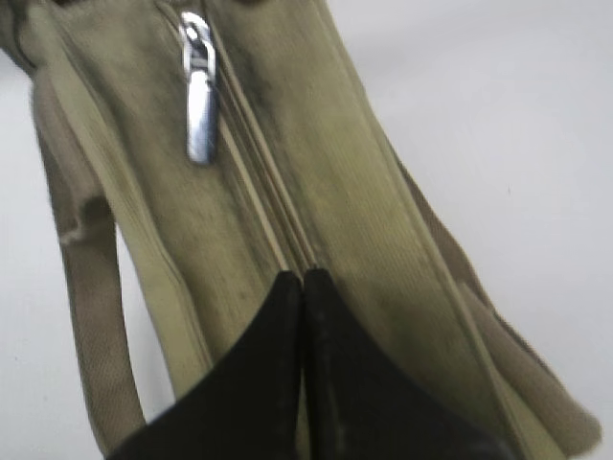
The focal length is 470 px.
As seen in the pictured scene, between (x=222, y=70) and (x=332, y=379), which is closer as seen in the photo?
(x=332, y=379)

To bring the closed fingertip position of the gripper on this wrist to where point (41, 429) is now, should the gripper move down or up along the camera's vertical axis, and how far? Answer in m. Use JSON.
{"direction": "down", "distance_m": 0.101}

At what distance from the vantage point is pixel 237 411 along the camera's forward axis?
0.212 ft

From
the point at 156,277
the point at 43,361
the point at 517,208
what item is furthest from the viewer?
the point at 517,208

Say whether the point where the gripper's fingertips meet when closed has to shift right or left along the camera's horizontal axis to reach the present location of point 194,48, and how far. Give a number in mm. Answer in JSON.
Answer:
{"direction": "left", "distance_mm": 38}

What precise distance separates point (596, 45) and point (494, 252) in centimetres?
21.2

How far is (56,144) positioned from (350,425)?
160 millimetres

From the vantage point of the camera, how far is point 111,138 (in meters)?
0.17

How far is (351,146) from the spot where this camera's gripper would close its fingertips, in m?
0.06

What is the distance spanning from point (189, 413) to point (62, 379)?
0.888 ft

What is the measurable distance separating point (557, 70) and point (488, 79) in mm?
59

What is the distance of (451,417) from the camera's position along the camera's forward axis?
0.06m

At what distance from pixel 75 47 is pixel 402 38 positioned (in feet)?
0.96

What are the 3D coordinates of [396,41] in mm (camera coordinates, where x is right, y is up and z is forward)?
(73, 143, 395)

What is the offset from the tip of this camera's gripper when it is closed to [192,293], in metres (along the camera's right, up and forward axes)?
(-0.037, -0.001, 0.033)

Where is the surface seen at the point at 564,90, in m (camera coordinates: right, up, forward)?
(0.205, 0.098, 0.379)

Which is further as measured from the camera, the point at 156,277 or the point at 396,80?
the point at 396,80

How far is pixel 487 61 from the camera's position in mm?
388

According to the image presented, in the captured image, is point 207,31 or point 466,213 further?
point 466,213

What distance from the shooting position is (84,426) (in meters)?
0.28

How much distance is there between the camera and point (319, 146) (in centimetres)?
15.3

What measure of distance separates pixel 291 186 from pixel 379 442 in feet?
0.34

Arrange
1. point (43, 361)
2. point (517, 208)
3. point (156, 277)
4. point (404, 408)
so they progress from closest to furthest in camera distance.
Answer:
point (404, 408)
point (156, 277)
point (43, 361)
point (517, 208)

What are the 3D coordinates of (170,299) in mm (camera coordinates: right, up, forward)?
(-45, -28, 154)

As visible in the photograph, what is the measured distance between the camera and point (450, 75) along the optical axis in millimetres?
382

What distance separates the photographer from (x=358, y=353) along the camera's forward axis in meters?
0.08

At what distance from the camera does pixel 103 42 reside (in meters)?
0.17
